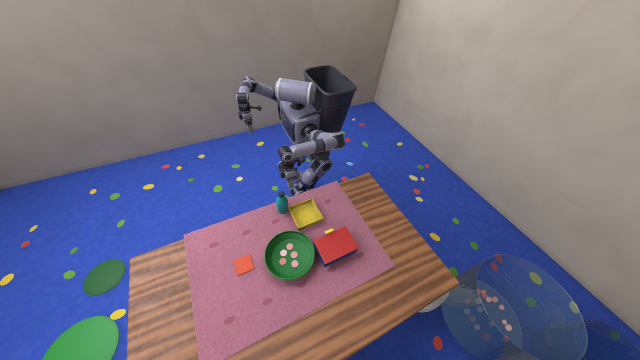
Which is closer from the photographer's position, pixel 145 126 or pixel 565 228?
pixel 565 228

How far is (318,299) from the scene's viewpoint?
1.08 metres

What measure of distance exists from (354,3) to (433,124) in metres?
1.69

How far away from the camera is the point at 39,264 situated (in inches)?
72.29

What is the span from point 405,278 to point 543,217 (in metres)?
1.87

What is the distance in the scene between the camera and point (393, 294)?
3.655ft

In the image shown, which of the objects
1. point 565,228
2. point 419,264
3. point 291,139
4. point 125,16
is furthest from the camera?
point 565,228

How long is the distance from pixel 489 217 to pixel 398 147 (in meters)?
1.29

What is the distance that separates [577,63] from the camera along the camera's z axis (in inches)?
63.08

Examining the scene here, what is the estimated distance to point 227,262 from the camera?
116.5 centimetres

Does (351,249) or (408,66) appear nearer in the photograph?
(351,249)

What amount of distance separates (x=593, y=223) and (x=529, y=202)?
420 mm

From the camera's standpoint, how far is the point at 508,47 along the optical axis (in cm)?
192.5

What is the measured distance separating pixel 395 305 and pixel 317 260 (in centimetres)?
43.2

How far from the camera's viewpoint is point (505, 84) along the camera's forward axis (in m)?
2.03

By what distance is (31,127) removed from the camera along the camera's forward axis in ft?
6.67

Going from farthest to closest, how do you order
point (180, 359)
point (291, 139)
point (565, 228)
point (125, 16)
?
point (565, 228), point (125, 16), point (291, 139), point (180, 359)

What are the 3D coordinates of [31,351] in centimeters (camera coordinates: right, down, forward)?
(-191.5, 113.9, 148.9)

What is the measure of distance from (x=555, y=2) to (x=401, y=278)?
7.313ft

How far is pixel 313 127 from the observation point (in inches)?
57.00

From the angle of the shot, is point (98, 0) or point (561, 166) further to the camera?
point (561, 166)

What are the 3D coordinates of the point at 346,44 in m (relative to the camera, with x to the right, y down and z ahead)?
(0.333, -1.704, 2.821)

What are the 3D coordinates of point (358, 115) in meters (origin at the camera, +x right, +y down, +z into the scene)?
(0.594, -0.995, 3.461)
